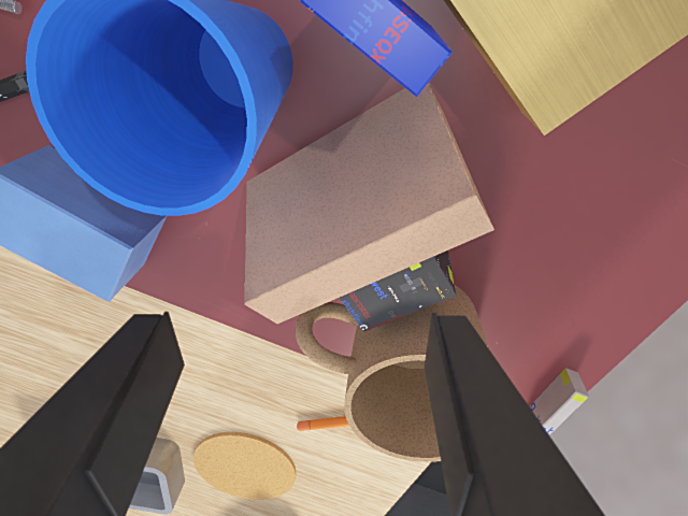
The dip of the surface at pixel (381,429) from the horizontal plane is 90°.
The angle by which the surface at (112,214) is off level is 90°.
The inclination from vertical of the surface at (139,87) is 6°.
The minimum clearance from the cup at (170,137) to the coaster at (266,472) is 0.28 metres.
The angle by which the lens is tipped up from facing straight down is 32°.
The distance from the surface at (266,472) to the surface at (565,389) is 0.27 metres.
